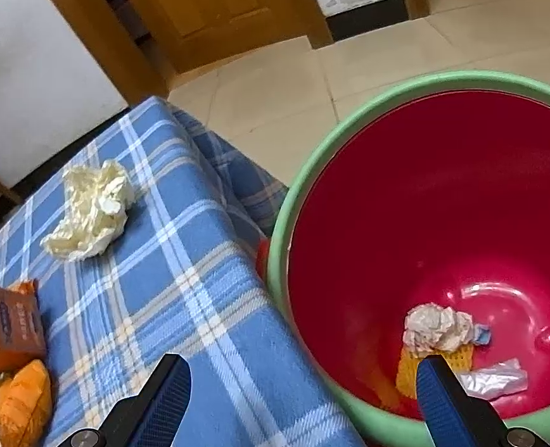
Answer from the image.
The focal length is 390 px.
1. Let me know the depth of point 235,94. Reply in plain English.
It's roughly 1.620 m from the lens.
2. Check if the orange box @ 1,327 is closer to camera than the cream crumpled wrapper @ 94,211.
yep
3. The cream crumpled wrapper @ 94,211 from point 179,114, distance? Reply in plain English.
Roughly 0.226 m in a straight line.
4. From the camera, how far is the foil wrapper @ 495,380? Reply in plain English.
Depth: 0.308 m.
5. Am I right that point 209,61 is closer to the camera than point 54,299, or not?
nope
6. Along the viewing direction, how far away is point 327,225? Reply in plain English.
0.290 m or so.
